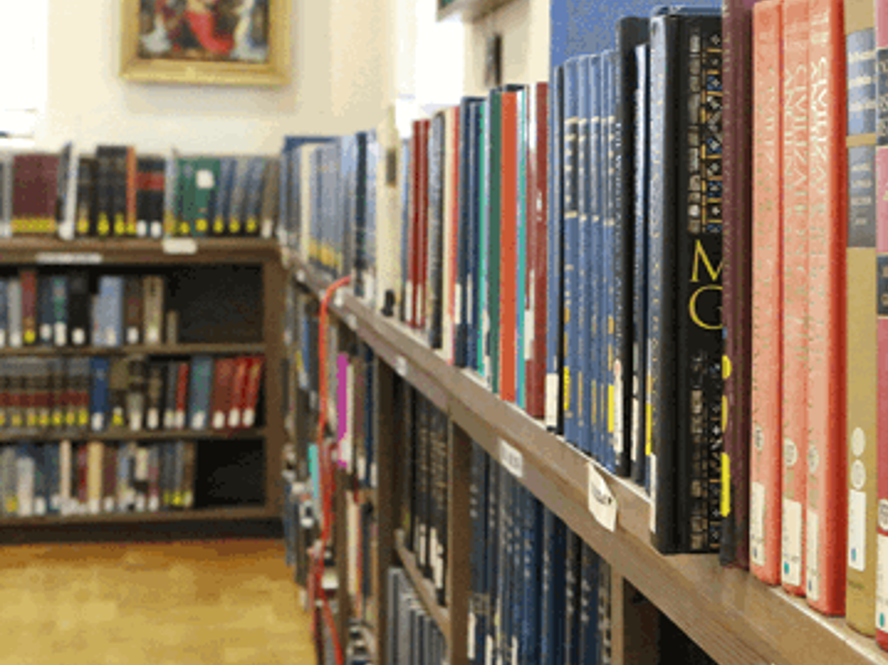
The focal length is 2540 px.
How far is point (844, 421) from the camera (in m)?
1.000
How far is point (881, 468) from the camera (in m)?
0.960
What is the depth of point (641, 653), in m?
1.459
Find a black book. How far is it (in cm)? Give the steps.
Position in the image: (683, 280)
Endpoints: (683, 8), (683, 547)
Apparent span = 547 - 8 = 539 px
Actual span ≈ 24.9 cm
Distance from the camera = focal length · actual span / apparent span = 2540 · 24.9 / 539 = 117.3 cm
